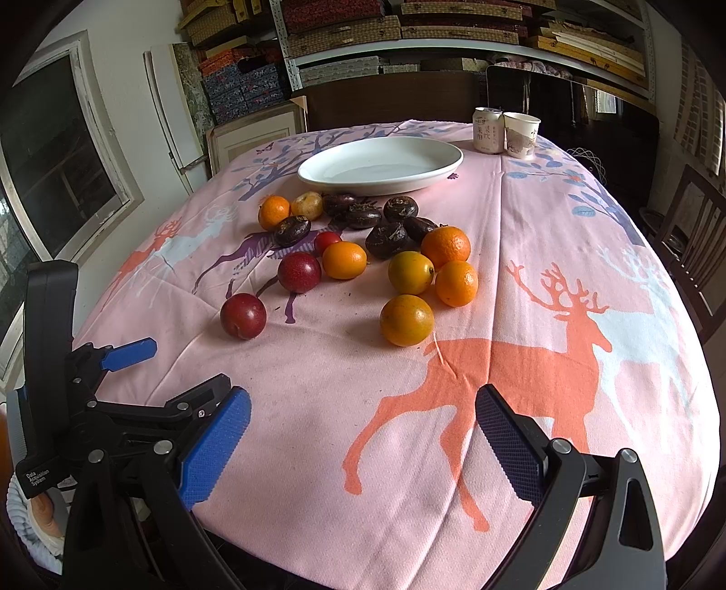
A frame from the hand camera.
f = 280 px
Operator: I need the width of the orange at pixel 457,281. Roughly is fine. Tell me briefly.
Robot: Just about 3 cm.
Operator: Figure out whether the white dish or the orange at pixel 457,281 is nearer the camera. Tell me briefly.
Robot: the orange
Operator: Could you tell me how far apart the white dish at pixel 374,166 and the orange at pixel 457,281 really are? Roughly is fine. Tell me briefly.
Robot: 32 cm
